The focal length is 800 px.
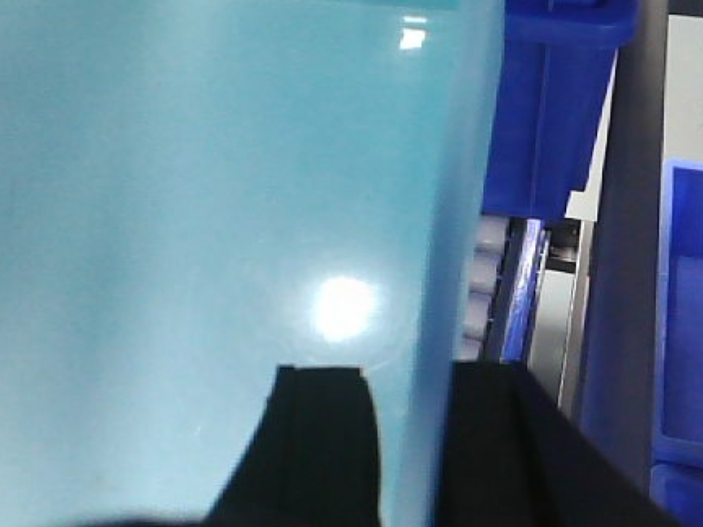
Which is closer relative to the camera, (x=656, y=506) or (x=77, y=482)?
(x=656, y=506)

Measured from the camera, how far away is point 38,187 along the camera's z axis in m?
0.225

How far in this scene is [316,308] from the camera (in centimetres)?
22.3

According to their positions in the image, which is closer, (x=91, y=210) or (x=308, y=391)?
(x=308, y=391)

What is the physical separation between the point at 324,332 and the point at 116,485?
0.236 feet

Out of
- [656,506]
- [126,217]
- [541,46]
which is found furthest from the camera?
[541,46]

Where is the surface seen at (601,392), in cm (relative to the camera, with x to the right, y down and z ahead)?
(14.0, 7.2, 45.1)

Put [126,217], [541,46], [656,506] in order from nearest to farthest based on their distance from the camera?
[656,506] → [126,217] → [541,46]

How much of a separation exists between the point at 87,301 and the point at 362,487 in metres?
0.157

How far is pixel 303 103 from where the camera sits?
0.227m

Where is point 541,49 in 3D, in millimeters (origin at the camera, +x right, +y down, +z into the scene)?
(109, -123, 450)

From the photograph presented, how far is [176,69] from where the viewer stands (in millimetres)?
229

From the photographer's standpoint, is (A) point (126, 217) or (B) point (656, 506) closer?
(B) point (656, 506)

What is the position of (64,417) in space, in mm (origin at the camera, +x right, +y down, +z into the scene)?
(-79, 42, 233)

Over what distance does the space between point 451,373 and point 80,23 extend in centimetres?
17.9

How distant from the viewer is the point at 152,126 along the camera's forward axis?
223mm

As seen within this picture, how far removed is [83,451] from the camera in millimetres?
233

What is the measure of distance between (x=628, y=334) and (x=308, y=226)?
1.019ft

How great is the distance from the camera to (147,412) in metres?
0.228

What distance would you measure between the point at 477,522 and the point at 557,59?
407mm

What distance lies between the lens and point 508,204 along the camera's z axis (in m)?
0.556

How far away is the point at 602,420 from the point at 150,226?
306 millimetres

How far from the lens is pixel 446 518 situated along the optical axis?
0.088m
